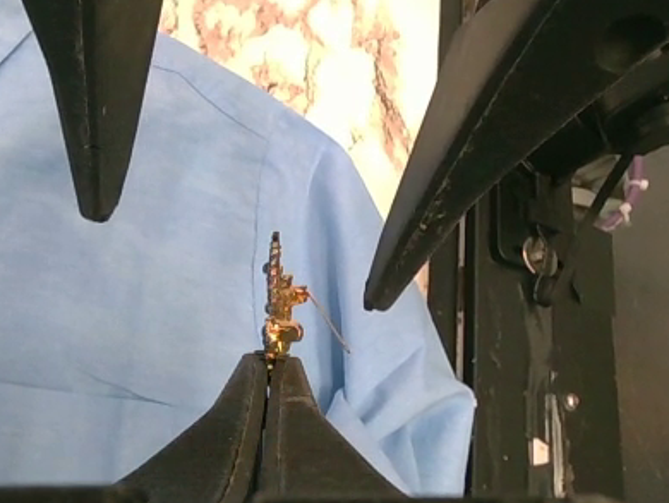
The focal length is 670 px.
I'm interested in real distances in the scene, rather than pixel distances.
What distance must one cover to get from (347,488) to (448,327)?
349 millimetres

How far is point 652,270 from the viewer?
52.6cm

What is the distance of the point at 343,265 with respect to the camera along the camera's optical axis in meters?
0.357

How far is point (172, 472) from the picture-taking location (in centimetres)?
8.1

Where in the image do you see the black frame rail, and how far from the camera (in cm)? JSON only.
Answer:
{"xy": [505, 315], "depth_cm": 43.7}

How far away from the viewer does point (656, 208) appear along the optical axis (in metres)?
0.554

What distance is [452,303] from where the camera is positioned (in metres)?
0.426

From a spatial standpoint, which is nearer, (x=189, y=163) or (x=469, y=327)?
(x=189, y=163)

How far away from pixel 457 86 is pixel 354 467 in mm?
72

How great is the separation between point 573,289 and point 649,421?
106 millimetres

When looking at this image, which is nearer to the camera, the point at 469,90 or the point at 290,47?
the point at 469,90

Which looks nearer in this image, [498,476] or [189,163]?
[189,163]

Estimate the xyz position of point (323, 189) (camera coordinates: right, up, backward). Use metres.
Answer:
(-0.007, 0.034, -0.376)

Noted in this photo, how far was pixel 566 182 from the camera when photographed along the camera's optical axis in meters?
0.486

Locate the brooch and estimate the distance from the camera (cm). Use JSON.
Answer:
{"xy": [283, 304], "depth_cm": 15.0}

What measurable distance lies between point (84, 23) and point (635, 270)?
491mm

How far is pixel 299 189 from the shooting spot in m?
0.377

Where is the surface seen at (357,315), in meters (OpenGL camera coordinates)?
(0.011, -0.033, -0.346)

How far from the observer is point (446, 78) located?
0.136 meters
